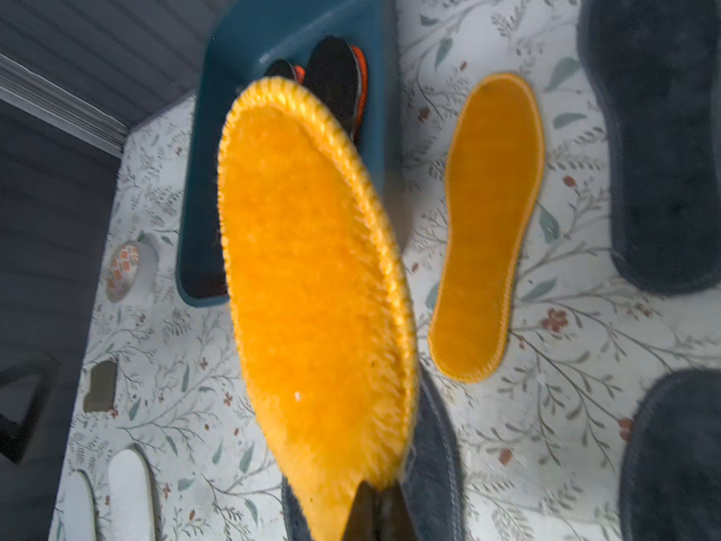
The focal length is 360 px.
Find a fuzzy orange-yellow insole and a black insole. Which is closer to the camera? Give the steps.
Fuzzy orange-yellow insole: at (493, 167), depth ≈ 28.9 cm
Black insole: at (654, 31), depth ≈ 25.1 cm
Compare the depths: 25.1 < 28.9
Answer: black insole
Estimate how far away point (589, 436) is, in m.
0.226
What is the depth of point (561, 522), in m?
0.223
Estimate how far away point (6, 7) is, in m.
0.497
